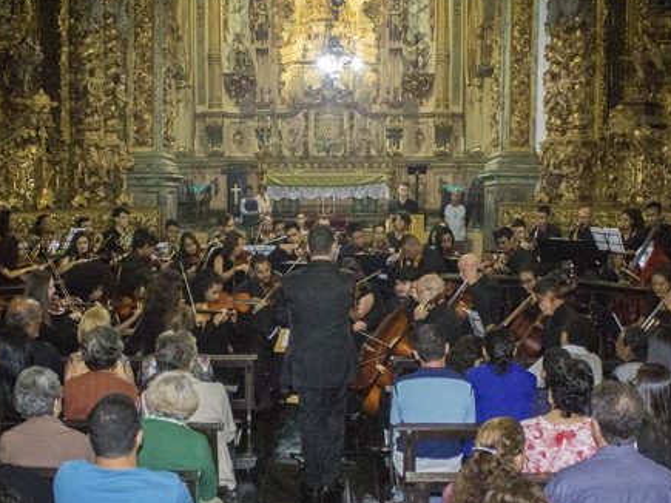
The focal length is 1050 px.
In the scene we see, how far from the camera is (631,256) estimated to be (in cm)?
1239

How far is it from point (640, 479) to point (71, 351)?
20.2 ft

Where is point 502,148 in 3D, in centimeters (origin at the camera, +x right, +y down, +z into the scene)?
(297, -182, 1868)

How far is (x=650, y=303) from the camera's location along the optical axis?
406 inches

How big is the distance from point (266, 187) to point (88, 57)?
802cm

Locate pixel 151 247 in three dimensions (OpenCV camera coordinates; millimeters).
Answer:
(-2135, -44, 12164)

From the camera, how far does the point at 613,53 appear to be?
698 inches

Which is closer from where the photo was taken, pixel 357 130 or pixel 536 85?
pixel 536 85

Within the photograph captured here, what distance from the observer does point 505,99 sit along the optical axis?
741 inches

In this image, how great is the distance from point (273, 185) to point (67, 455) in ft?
67.0

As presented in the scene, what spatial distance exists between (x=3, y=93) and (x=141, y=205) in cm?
291

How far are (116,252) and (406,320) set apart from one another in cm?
654

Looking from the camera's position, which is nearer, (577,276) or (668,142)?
(577,276)

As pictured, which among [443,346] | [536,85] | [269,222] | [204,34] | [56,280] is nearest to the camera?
[443,346]

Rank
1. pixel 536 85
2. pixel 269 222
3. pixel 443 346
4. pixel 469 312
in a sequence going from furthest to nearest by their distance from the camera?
pixel 536 85 > pixel 269 222 > pixel 469 312 > pixel 443 346

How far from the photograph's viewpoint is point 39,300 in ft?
28.2

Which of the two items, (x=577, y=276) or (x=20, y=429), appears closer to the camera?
(x=20, y=429)

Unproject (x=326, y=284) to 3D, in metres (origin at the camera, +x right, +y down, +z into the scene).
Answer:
(-0.06, 0.23, 7.19)

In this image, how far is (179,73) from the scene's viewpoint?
73.2ft

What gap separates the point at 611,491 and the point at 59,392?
2.63 m

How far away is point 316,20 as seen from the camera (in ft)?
87.0

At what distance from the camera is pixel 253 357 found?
332 inches

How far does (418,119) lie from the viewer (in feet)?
86.2
